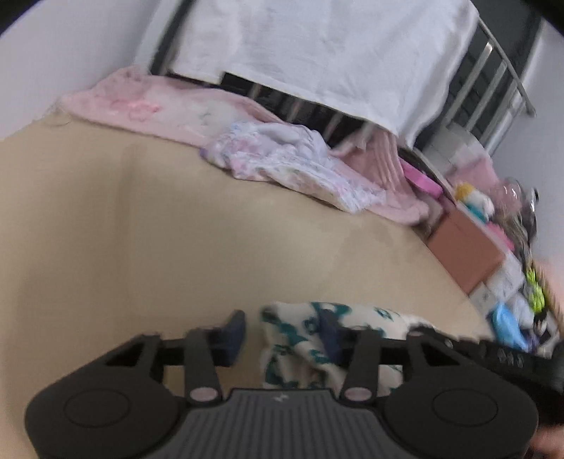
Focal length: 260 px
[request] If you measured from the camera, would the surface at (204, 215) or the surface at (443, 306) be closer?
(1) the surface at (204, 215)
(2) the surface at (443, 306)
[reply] (1) the surface at (204, 215)
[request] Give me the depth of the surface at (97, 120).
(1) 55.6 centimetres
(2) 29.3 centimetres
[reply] (2) 29.3 centimetres
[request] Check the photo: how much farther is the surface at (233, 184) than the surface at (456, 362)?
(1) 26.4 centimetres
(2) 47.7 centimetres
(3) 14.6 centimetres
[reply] (1) 26.4 centimetres
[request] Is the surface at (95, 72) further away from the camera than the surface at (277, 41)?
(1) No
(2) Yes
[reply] (1) No
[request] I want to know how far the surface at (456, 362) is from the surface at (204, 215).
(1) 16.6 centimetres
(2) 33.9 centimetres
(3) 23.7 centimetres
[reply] (3) 23.7 centimetres
